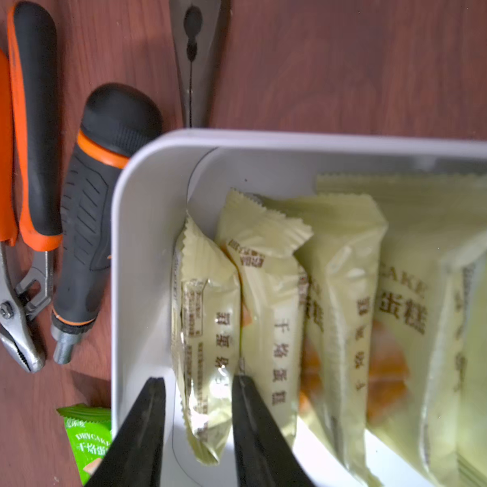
Question: Based on the photo, which is farther from the gripper's fingertips: the end cookie packet at (341,327) or the green packet at (87,421)?
A: the green packet
B: the end cookie packet
Answer: A

Question: The end cookie packet at (341,327) stays put; if you carried the pale yellow packet at (260,237) there, would you move it right or left across the image?
A: left
B: right
Answer: B

Question: Toward the green packet at (87,421): does the pale yellow packet at (260,237) go closer to the camera or farther from the camera?
A: closer
B: farther
Answer: B

Question: Starting at the green packet at (87,421) in the picture, would you move down or up to reach the pale yellow packet at (260,237)?
A: down
B: up
Answer: B

